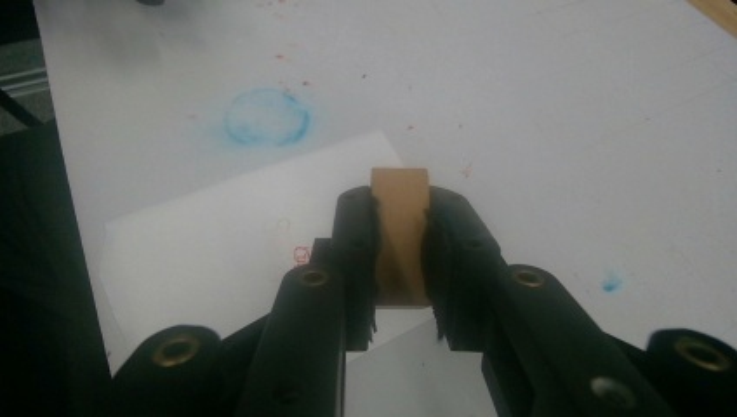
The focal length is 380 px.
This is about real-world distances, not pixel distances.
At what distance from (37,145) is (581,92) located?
346mm

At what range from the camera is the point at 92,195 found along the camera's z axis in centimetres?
18.7

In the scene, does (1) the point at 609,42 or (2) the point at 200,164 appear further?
(1) the point at 609,42

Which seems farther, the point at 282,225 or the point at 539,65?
the point at 539,65

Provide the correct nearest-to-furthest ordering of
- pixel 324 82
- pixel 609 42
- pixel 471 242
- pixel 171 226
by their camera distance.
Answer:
pixel 471 242 → pixel 171 226 → pixel 324 82 → pixel 609 42

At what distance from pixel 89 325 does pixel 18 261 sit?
0.050 meters

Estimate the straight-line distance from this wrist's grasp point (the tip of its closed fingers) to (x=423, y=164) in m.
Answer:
0.113

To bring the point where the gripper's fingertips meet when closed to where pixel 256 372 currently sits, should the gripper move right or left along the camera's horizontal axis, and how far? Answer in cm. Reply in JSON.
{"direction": "left", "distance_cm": 2.4}

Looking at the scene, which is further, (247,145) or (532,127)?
(532,127)

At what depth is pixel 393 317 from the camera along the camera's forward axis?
17.4 centimetres

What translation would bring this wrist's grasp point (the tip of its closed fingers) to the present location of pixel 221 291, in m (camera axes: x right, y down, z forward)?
(-0.075, 0.031, 0.059)

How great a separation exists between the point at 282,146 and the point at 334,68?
7.1 cm

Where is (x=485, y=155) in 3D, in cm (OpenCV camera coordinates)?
(7.1, -3.2, 22.6)

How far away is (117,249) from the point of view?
175 millimetres

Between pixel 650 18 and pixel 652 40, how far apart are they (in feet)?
0.103

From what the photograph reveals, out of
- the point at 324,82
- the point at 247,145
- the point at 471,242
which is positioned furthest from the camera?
the point at 324,82

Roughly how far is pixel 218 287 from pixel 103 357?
2.02 inches

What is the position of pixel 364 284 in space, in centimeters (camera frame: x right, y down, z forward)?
(-0.1, 1.6, 7.9)

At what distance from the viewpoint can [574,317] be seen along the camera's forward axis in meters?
0.062

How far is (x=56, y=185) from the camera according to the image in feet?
0.640

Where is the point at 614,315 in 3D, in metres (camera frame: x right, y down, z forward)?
(0.123, 0.053, 0.187)

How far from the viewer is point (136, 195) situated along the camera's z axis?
0.621ft

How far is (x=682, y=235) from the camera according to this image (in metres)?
0.215

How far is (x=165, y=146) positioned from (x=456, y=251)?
0.603 ft

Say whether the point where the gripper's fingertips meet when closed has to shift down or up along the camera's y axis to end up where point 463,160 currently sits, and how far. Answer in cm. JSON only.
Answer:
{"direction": "up", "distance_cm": 3.4}

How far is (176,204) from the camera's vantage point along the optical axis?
18.9 cm

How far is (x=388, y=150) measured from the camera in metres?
0.220
